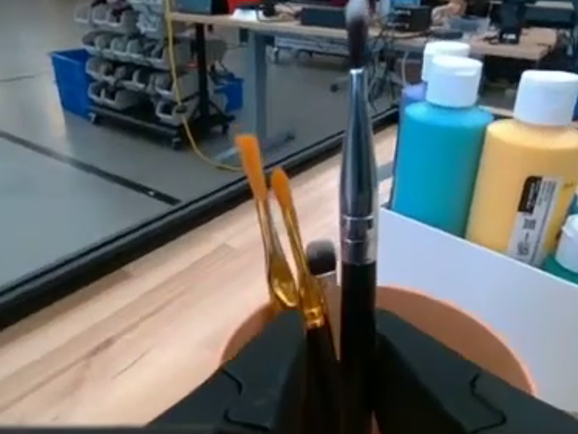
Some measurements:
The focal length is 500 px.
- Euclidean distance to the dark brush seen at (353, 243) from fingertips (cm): 3
